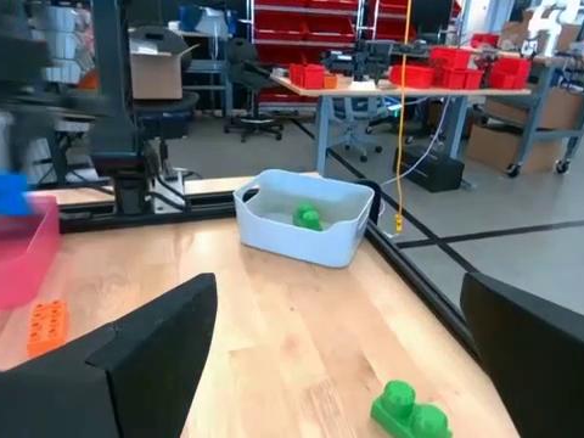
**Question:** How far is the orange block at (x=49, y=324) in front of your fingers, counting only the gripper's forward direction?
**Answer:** The orange block at (x=49, y=324): 24.9 cm.

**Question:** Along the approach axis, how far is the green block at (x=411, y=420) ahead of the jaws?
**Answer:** About 15.3 cm, forward only.

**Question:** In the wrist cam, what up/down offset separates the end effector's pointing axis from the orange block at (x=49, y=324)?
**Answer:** Nudge it 19.0 cm down.

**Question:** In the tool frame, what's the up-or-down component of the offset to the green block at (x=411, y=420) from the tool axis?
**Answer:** Offset is 21.8 cm down.

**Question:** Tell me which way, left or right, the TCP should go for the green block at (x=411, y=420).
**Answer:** Hmm, right.

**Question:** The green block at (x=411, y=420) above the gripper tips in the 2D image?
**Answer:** No.

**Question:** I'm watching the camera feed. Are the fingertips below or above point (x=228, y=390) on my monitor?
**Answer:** The fingertips appear above point (x=228, y=390) in the photo.

